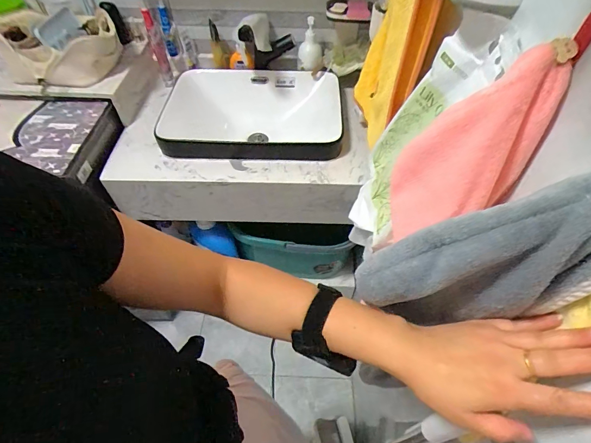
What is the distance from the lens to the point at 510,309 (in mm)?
278

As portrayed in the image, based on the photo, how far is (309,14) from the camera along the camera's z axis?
80.3 cm

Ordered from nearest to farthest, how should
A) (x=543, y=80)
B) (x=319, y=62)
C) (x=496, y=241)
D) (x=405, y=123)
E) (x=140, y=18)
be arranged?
(x=496, y=241) → (x=543, y=80) → (x=405, y=123) → (x=140, y=18) → (x=319, y=62)

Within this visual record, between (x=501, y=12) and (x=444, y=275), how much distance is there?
11.15 inches

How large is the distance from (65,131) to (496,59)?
2.443 feet

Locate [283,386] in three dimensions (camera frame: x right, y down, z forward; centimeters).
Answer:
(-4.0, 56.4, 115.6)

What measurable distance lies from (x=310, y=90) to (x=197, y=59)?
0.306 meters

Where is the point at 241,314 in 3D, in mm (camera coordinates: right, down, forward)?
(-54, 94, 341)

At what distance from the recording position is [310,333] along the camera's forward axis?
1.056ft

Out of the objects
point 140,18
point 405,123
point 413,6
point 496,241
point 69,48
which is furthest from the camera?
point 140,18

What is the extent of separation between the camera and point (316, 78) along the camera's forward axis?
0.904 metres

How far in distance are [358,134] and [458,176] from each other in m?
0.532

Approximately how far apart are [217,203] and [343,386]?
757 mm

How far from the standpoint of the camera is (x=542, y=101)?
0.276 m

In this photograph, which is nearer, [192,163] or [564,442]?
[564,442]

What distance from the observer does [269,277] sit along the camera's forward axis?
13.94 inches

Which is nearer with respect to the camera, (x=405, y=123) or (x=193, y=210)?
(x=405, y=123)

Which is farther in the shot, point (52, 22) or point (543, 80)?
point (52, 22)

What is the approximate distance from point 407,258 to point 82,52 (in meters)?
0.743

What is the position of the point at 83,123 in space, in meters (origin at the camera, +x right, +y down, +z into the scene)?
(-0.437, -0.202, 0.697)

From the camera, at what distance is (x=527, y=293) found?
251 millimetres

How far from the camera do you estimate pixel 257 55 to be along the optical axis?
0.860 meters

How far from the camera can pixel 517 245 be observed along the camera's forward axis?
23.4cm
